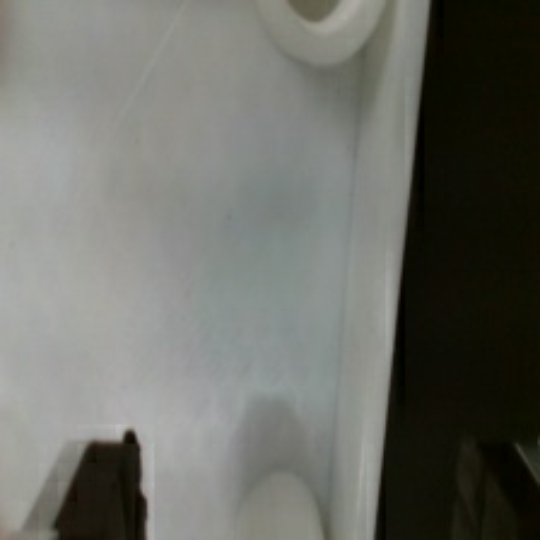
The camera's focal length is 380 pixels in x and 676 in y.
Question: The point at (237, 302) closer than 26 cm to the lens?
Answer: Yep.

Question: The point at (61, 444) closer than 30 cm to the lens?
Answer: Yep.

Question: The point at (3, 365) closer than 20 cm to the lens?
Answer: Yep.

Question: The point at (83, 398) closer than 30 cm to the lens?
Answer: Yep.

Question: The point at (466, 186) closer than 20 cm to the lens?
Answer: Yep.

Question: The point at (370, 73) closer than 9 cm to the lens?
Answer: Nope.

